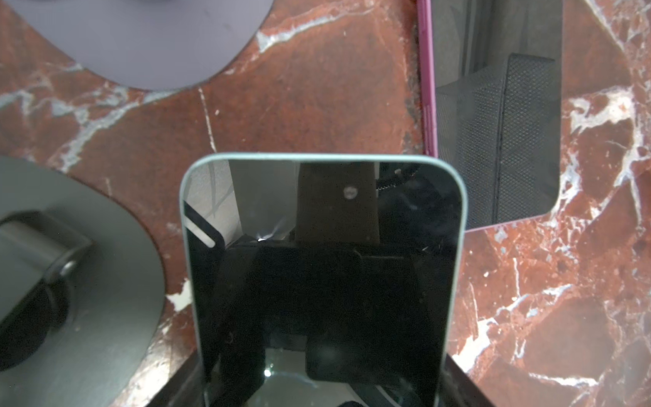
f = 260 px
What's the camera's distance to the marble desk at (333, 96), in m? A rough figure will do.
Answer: 0.10 m
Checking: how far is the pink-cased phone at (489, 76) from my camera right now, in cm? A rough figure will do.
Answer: 12 cm
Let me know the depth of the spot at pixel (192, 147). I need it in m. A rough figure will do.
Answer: 0.09 m
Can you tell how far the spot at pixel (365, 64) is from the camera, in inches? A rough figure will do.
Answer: 4 in
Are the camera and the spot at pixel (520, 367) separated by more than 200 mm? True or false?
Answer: false
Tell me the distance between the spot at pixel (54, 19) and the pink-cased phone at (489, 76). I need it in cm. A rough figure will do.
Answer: 16 cm
